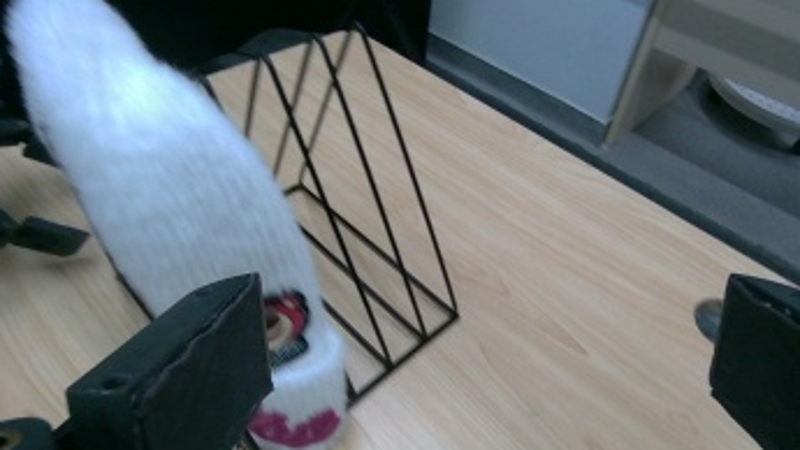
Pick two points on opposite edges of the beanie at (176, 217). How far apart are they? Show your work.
True span ≈ 6.6 cm
Edge pixels: (109, 258), (264, 165)
Apparent span = √((264 - 109)² + (258 - 165)²) = 181 px
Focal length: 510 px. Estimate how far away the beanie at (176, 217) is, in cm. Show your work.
Distance = focal length × true span / apparent span = 510 × 6.6 / 181 = 18.6 cm
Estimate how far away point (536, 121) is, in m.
1.594
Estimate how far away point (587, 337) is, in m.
0.362
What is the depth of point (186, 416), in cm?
6.4
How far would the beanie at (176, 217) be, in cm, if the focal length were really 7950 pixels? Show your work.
Distance = focal length × true span / apparent span = 7950 × 6.6 / 181 = 289.9 cm
